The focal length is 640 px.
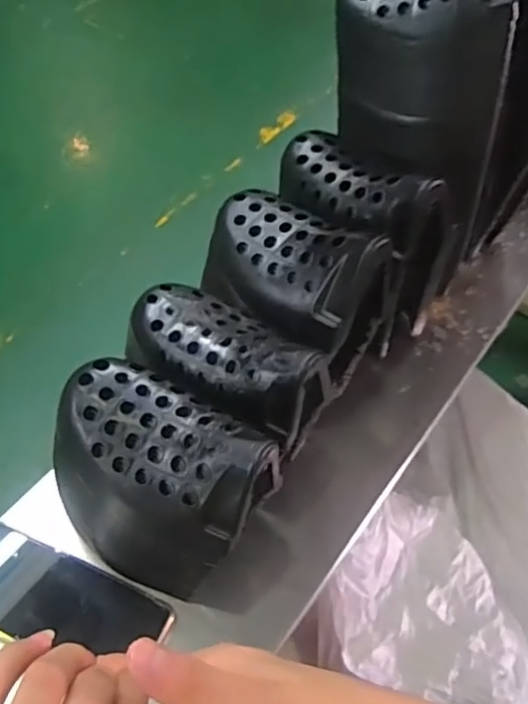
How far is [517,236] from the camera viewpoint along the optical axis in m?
0.791

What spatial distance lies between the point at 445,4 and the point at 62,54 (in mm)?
715

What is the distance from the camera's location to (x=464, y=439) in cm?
108.0

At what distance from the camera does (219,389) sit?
416 millimetres

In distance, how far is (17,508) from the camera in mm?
492

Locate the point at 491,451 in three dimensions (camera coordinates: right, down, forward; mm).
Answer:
(362, 164, 1046)

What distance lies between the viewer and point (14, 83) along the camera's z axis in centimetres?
97.1

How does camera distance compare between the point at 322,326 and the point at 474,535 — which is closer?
the point at 322,326

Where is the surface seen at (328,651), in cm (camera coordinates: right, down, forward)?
(8.6, 39.5, 80.4)

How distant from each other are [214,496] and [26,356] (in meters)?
0.361

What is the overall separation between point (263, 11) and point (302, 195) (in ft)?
2.503

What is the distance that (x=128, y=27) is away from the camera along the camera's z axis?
1.131 meters

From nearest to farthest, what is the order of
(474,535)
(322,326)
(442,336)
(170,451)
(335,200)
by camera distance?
1. (170,451)
2. (322,326)
3. (335,200)
4. (442,336)
5. (474,535)

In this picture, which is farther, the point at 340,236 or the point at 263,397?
the point at 340,236

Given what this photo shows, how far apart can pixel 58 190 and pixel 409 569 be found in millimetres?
645

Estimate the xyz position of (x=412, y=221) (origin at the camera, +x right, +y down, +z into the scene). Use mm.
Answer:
(110, -94, 511)

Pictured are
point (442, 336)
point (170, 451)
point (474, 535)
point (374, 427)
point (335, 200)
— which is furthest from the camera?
point (474, 535)

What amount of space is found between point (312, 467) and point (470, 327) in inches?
9.43

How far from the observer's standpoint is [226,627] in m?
0.445

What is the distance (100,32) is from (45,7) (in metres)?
0.132

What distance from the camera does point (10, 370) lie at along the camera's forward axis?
62.5cm

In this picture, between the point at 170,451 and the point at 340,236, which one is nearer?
the point at 170,451

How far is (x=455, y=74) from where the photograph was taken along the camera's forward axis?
56.0cm
